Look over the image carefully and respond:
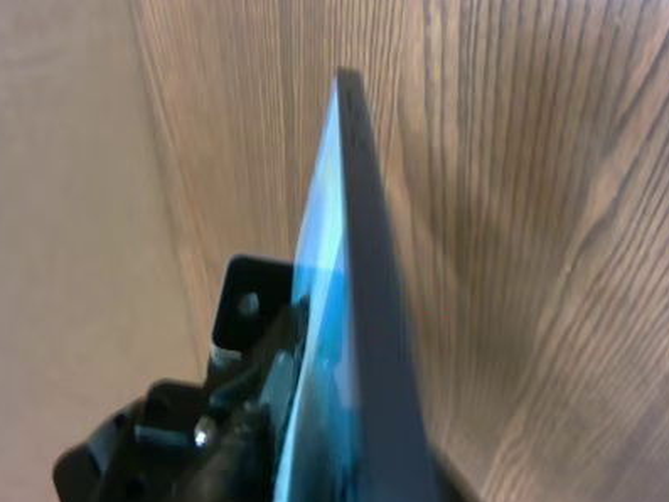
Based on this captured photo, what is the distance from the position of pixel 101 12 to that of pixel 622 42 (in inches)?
14.71

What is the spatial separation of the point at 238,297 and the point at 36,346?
0.37 metres

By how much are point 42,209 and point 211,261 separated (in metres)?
0.17

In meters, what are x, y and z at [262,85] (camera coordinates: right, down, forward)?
(-0.052, -0.119, 0.389)

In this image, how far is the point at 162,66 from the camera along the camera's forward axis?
451mm

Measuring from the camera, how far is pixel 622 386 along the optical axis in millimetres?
329

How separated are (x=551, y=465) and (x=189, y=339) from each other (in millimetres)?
436

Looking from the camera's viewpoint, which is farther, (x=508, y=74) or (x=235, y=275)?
(x=508, y=74)

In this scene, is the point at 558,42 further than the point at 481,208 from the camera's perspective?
No

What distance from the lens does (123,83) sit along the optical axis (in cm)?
46.2

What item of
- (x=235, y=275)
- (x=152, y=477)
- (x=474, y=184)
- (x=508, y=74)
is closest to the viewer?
(x=152, y=477)

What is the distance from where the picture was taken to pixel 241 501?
0.06 meters

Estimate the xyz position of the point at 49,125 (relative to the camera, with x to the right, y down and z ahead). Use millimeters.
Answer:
(-224, -99, 426)

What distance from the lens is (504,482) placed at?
0.45 metres

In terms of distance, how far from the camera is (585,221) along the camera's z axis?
11.43 inches

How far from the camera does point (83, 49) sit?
0.42 meters

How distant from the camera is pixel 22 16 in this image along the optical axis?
0.38 metres

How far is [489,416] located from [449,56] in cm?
26.8

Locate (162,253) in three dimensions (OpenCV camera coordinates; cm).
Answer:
(-18.2, 0.2, 58.1)

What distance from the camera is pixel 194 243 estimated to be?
0.56 m

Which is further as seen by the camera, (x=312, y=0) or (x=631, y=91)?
(x=312, y=0)

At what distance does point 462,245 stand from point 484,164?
0.06 m

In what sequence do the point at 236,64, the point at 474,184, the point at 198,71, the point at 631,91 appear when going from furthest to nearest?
the point at 198,71 → the point at 236,64 → the point at 474,184 → the point at 631,91
